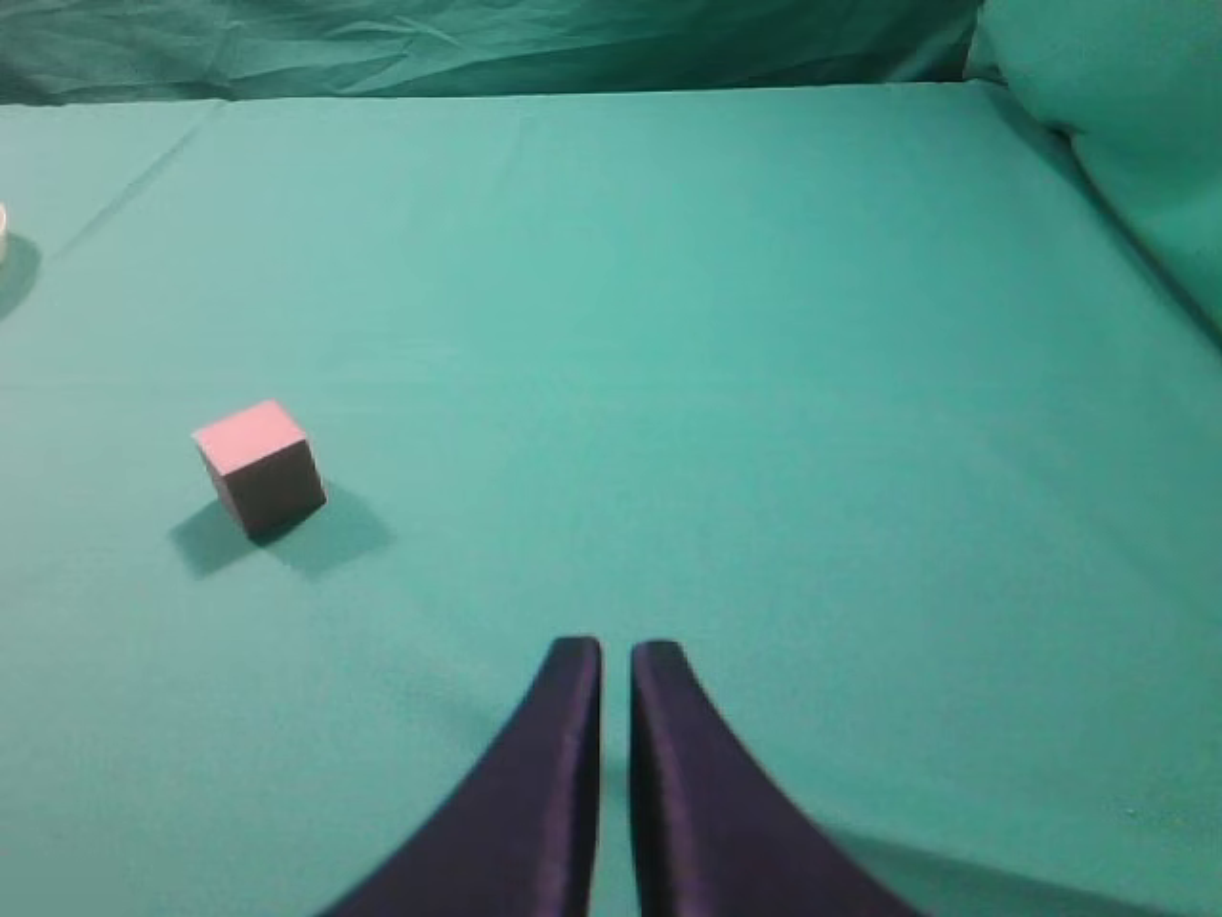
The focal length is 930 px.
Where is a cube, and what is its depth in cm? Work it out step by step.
Pixel: (256, 453)
Opposite edges: (239, 413), (287, 524)
Size in pixels = √((287 − 239)² + (524 − 413)²) = 121 px
True size ≈ 4.2 cm
Depth = focal length × true size / size in pixels = 930 × 4.2 / 121 = 32.3 cm
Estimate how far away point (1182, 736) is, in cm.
25.3
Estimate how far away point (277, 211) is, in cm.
53.5
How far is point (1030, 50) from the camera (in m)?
0.537
